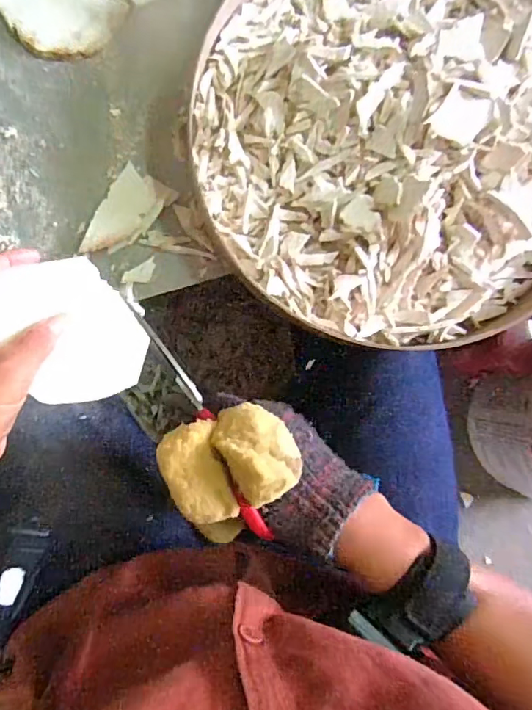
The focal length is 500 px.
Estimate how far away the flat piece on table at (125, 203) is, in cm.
38.2
